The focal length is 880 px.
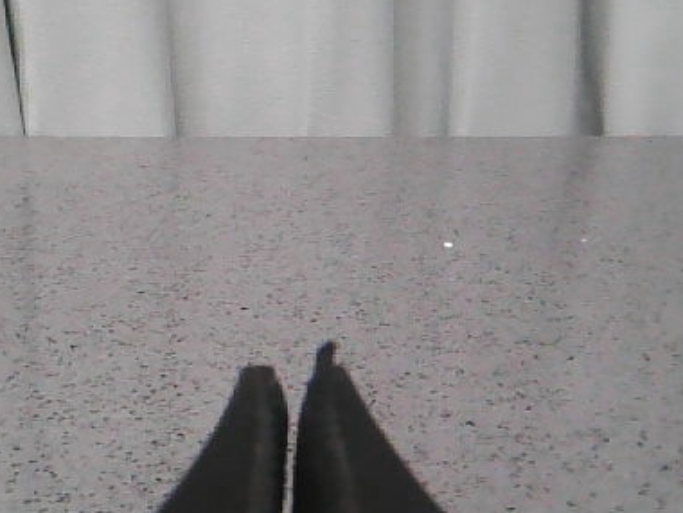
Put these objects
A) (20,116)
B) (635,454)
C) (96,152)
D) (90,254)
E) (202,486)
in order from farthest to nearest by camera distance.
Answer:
(20,116)
(96,152)
(90,254)
(635,454)
(202,486)

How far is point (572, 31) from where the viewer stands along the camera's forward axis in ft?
2.072

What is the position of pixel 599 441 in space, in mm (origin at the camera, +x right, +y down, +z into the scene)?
(84, 60, 302)

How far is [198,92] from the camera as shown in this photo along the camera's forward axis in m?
0.636

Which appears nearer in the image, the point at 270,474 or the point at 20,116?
the point at 270,474

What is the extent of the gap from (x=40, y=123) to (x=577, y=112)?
0.390m

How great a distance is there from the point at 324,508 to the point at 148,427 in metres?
0.226

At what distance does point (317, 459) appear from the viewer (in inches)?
3.57

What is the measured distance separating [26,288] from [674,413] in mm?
265

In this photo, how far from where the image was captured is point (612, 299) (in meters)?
0.400

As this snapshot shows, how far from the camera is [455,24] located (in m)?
0.614

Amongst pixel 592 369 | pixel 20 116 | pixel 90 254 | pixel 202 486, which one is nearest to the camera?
pixel 202 486

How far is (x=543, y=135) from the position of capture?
65.2 centimetres

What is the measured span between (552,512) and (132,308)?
0.190 m

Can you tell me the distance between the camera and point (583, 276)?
42.3 cm

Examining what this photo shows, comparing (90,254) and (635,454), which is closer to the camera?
(635,454)

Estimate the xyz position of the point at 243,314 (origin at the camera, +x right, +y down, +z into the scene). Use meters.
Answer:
(-0.041, 0.024, 0.373)

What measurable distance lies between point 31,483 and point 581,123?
0.507 m

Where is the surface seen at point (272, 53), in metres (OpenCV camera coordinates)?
(-0.049, -0.144, 0.617)

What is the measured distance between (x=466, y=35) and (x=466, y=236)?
0.684 ft

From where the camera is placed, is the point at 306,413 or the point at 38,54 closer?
the point at 306,413

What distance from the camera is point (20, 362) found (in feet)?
1.089

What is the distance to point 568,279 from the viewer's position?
1.371 feet
